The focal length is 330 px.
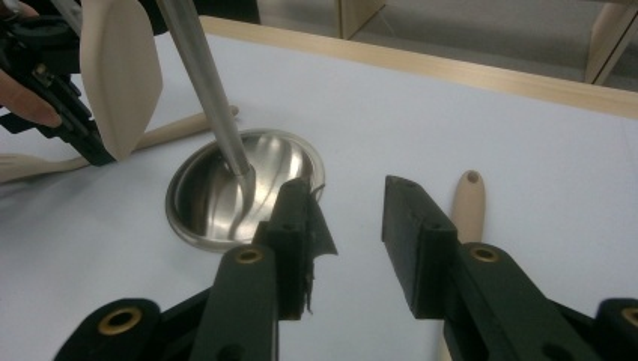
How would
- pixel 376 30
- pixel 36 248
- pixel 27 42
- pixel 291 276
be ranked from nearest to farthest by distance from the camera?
pixel 291 276 → pixel 27 42 → pixel 36 248 → pixel 376 30

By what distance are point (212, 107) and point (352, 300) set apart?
0.554ft

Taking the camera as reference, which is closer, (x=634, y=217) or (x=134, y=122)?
(x=134, y=122)

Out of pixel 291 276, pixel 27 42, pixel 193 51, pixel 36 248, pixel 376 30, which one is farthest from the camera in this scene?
pixel 376 30

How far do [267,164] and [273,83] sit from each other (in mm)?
148

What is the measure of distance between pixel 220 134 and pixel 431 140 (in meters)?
0.20

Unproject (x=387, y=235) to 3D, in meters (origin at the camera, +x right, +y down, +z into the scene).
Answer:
(0.022, 0.017, 0.102)

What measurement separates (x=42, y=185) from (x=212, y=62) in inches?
9.88

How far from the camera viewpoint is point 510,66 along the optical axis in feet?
5.24

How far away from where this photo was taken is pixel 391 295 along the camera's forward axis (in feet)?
0.75

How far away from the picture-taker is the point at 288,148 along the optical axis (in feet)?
1.07

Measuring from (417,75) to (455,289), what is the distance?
37.5 centimetres

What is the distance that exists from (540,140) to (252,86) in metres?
0.33

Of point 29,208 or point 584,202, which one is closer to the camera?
point 584,202

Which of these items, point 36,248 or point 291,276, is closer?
point 291,276

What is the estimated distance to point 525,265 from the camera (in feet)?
0.76

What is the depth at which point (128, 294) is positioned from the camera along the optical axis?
24.6 centimetres

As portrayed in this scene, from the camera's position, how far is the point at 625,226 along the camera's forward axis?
24.4 cm

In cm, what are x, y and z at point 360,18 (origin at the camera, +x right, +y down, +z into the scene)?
(24.7, -95.2, 191.5)

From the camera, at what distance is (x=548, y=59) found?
1607 millimetres

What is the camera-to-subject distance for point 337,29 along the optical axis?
6.002 ft

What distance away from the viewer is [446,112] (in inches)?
13.83

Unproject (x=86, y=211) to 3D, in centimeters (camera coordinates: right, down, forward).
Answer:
(-21.5, 2.9, 30.2)
